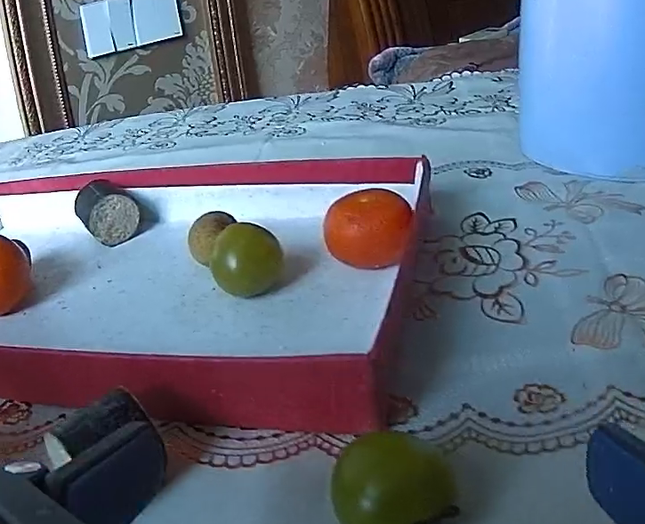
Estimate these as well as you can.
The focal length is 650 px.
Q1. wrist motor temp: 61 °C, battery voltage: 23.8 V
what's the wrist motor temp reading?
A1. The wrist motor temp is 61 °C.

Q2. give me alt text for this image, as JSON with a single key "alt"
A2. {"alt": "Round orange and green items and a dark cylinder in and around a shallow red box with a white inside, on a patterned tablecloth"}

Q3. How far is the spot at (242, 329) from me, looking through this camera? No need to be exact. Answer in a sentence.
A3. The range from the camera to the spot at (242, 329) is 283 mm.

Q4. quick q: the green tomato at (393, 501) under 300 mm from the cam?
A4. Yes

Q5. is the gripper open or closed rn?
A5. open

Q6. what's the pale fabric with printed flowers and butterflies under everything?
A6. a tablecloth

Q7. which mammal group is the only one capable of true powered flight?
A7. Bats are the only mammals capable of true powered flight.

